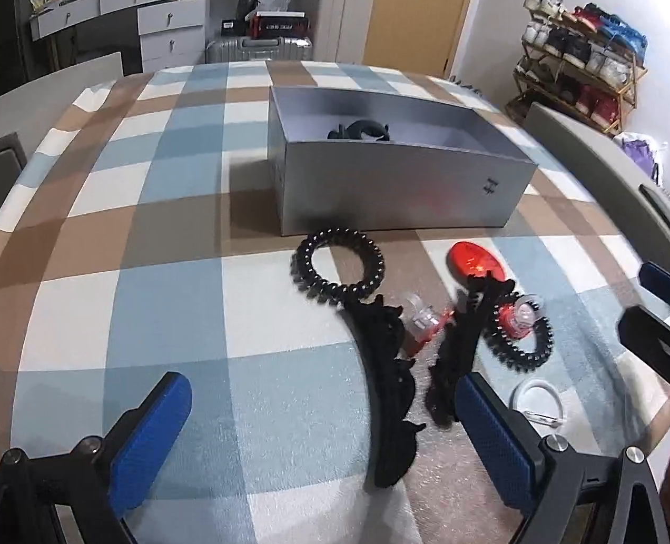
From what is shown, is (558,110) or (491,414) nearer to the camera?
(491,414)

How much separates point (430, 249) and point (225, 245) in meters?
0.129

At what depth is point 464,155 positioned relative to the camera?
17.6cm

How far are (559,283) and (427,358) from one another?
0.478 ft

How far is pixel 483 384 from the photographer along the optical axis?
9.7cm

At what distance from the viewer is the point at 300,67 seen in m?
0.467

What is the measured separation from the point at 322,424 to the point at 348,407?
14mm

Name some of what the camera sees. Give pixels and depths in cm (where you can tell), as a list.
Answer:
- black spiral hair tie (337,267)
- red oval disc (475,261): 19.6 cm
- checked tablecloth (122,296): 15.0 cm
- silver box (402,190): 18.8 cm

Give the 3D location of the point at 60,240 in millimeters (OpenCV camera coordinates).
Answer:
(-191, -25, 166)

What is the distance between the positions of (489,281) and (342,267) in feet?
0.283

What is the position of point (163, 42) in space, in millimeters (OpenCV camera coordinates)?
(-818, -1139, 1127)

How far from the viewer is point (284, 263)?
0.181m

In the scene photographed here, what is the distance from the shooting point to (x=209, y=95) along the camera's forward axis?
345 mm

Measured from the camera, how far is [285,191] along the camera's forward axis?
0.558 feet

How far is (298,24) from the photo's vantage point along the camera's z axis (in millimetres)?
1108

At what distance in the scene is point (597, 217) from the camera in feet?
1.011

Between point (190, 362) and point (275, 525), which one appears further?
point (190, 362)
